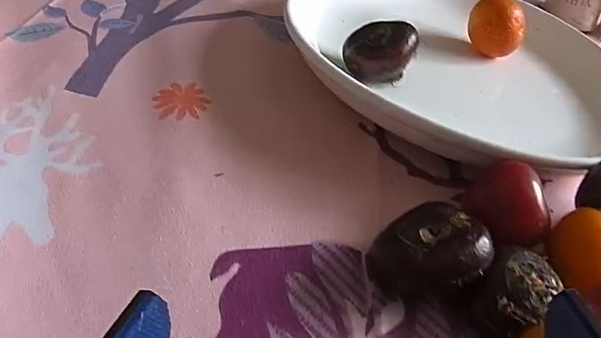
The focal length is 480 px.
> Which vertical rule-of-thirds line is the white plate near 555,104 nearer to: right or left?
right
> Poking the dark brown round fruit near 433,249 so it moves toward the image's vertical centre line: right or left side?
right
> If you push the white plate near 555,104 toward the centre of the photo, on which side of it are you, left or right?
right
